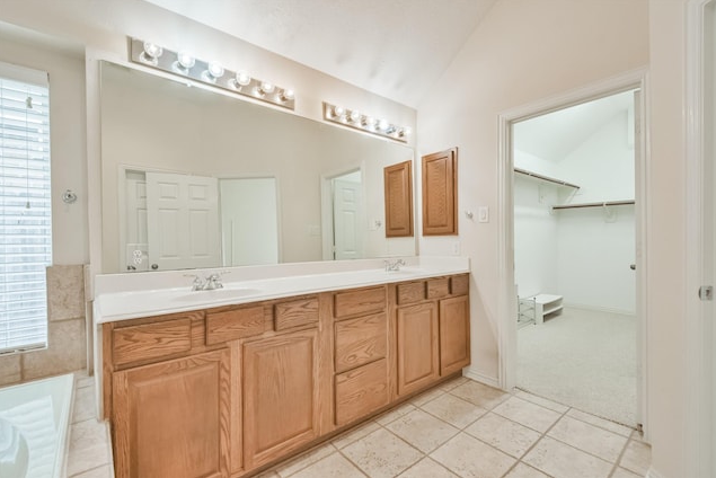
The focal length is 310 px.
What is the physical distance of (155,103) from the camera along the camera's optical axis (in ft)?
5.40

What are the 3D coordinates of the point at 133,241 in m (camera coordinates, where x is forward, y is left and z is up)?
(1.57, 1.16, -0.01)

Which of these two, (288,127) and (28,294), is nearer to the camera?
(28,294)

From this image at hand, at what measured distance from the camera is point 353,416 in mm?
1733

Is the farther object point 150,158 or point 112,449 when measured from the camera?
point 150,158

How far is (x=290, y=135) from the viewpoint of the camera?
2138 millimetres

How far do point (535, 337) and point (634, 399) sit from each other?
1347 millimetres

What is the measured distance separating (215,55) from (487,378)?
9.55 feet

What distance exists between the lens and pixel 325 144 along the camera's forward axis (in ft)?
7.58

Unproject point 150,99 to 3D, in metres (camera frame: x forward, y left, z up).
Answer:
(1.63, 1.11, 0.75)

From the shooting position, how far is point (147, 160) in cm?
162

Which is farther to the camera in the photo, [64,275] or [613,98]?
[613,98]

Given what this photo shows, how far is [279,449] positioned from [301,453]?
217 millimetres

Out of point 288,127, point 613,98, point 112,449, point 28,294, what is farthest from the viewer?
point 613,98

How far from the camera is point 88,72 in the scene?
58.7 inches

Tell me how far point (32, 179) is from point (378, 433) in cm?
225

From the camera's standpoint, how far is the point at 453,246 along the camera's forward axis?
8.40ft

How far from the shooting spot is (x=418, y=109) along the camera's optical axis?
9.33 ft

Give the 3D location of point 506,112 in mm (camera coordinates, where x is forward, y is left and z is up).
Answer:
(2200, -1072, 913)

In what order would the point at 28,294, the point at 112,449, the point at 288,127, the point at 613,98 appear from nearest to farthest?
the point at 112,449
the point at 28,294
the point at 288,127
the point at 613,98

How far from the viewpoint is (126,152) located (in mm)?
1570

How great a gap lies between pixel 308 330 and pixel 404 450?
82cm

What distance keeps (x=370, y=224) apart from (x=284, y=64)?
52.7 inches
